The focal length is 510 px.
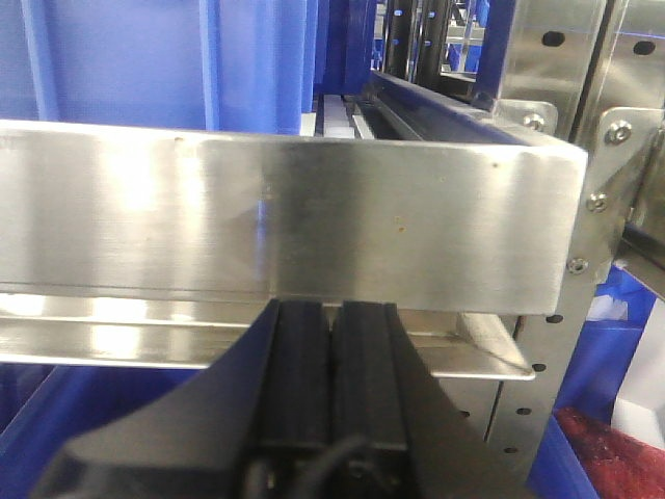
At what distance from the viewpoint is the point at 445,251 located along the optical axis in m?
0.186

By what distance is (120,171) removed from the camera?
0.187m

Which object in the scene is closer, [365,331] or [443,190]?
[365,331]

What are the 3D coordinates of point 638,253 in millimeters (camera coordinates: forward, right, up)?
(330, 204, -17)

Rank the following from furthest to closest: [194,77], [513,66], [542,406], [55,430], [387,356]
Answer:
[55,430] → [542,406] → [513,66] → [194,77] → [387,356]

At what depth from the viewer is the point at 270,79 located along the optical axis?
23.4 cm

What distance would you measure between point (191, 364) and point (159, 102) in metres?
0.114

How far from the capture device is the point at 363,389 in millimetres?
81

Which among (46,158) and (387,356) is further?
(46,158)

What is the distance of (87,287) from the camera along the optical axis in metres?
0.197

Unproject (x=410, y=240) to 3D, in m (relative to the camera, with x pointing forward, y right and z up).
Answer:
(0.180, 0.032, -0.005)

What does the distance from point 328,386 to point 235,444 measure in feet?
0.084

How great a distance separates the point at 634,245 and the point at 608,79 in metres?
0.108

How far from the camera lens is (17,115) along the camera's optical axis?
209 mm

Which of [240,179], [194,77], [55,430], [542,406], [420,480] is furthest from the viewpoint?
[55,430]

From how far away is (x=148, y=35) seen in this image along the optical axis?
0.214 meters

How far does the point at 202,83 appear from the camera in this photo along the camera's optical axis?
222mm

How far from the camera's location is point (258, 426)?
0.071 metres

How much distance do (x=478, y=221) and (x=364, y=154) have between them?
0.166 feet

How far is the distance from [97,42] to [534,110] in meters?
0.243

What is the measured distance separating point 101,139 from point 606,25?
27.6cm

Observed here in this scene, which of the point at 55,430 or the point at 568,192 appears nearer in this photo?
the point at 568,192

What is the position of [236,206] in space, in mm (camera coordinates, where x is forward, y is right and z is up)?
(176, -29, 7)
